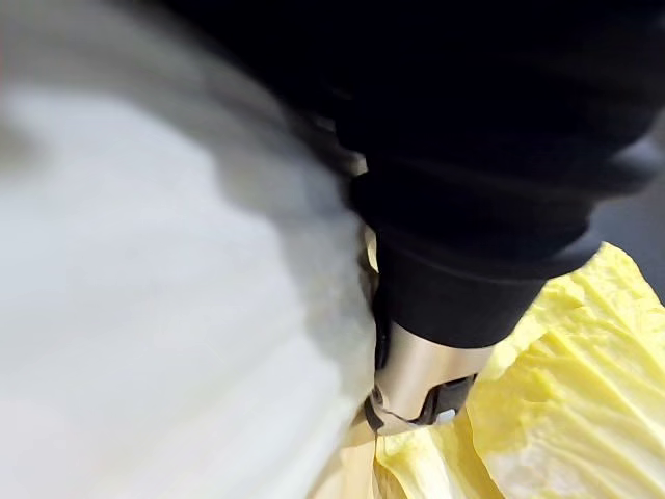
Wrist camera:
(1) The point at column 501, row 140 or the point at column 37, row 296: which one is nearer the camera?
Solution: The point at column 37, row 296 is the nearer one.
(2) What's the straight distance from the point at column 37, row 296 over to the point at column 506, row 172 in m?
Solution: They're about 0.078 metres apart.
(3) Kindly provide the distance between the point at column 129, row 318 and the point at column 501, row 140. Answer in m.
Solution: I'd say 0.071 metres.
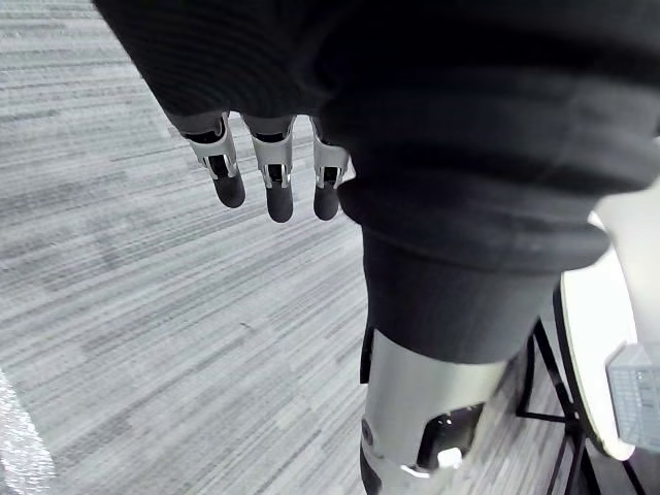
(4) The point at column 378, row 320 or the point at column 219, row 120: which one is nearer the camera?
Solution: The point at column 378, row 320 is the nearer one.
(5) What's the straight distance from the point at column 378, row 320 over to the point at column 512, row 397 in m?
Solution: They're about 1.475 metres apart.
(6) Kindly provide the distance between the point at column 219, row 120 and the point at column 514, row 446. Answer in m.
Solution: I'd say 1.529 metres.
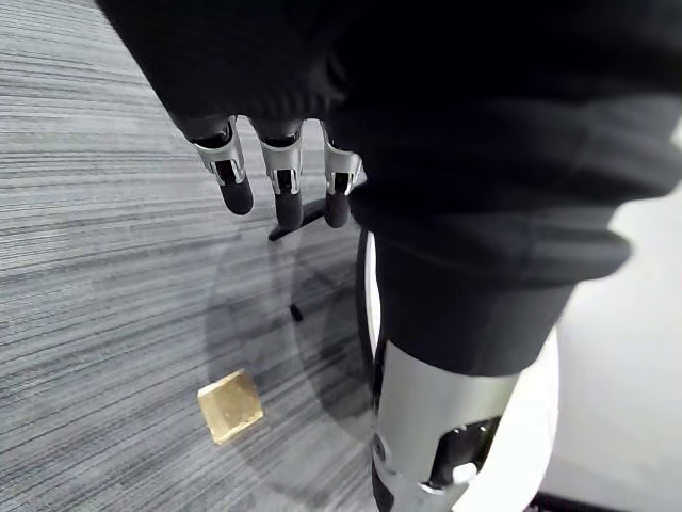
(7) The point at column 18, row 134 or the point at column 403, row 474: which one is nearer the camera?
Solution: The point at column 403, row 474 is the nearer one.
(8) What's the straight distance from the point at column 265, row 469 over to the point at column 403, row 474 in m?
Solution: They're about 0.706 metres apart.
(9) Kindly provide the distance between the point at column 363, row 116 and the point at column 218, row 438. Answer in m.
Solution: I'd say 0.700 metres.
